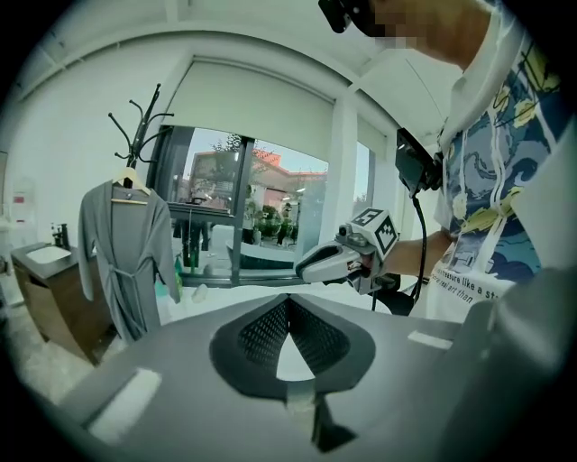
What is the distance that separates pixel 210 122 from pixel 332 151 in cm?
110.4

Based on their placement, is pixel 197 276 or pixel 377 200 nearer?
pixel 197 276

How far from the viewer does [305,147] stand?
3.732 ft

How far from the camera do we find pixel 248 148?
0.988 m

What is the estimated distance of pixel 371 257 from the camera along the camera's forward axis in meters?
0.221

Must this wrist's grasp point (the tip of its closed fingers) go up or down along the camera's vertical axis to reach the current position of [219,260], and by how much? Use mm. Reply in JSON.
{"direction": "down", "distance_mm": 212}

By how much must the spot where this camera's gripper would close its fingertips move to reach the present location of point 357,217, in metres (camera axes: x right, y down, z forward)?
(0.130, -0.076, 0.143)

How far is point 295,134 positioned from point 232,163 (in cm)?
61.5

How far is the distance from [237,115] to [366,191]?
1778 millimetres

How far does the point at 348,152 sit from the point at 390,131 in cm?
131.2

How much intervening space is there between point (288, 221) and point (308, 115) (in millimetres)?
1079

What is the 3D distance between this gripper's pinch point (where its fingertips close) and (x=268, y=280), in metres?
1.244

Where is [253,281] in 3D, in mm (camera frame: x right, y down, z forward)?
(-314, 475, 1181)

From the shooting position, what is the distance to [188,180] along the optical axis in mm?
915

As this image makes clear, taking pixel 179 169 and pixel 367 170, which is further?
pixel 367 170

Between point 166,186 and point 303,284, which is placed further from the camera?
point 303,284

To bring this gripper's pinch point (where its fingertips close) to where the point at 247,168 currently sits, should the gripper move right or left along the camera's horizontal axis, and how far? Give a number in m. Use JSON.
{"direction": "left", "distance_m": 0.331}

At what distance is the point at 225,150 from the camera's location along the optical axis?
3.193 feet

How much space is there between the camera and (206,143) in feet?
2.994

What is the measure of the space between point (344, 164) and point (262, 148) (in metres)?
0.740

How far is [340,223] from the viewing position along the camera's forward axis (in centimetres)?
114.7

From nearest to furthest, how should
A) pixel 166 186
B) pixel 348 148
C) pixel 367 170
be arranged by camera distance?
pixel 166 186 → pixel 348 148 → pixel 367 170

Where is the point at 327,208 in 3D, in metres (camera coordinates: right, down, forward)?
(0.361, -0.186, 1.206)

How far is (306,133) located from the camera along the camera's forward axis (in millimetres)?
1122

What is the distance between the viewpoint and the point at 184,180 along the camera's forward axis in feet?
2.960

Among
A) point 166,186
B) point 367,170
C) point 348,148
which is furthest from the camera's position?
point 367,170

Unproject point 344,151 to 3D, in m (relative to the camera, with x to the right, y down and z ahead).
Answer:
(0.517, -0.713, 1.091)
